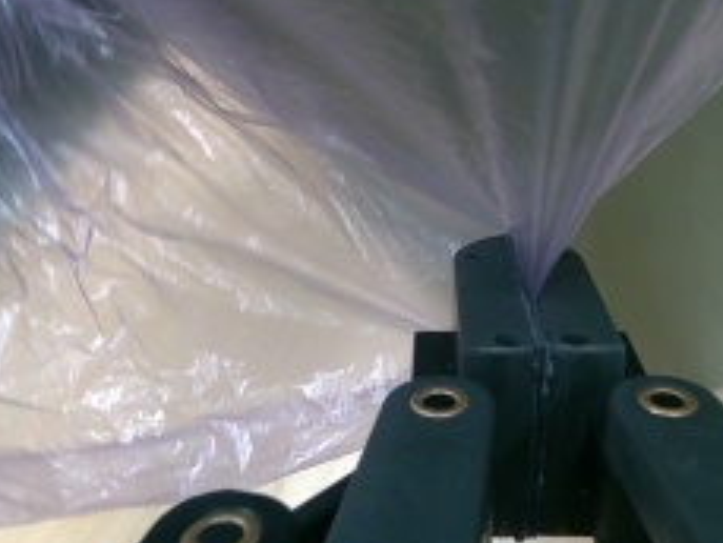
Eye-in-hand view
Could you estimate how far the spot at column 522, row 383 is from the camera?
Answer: about 8.2 cm
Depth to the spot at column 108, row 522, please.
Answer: about 25.2 cm
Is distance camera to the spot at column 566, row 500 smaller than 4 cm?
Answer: no
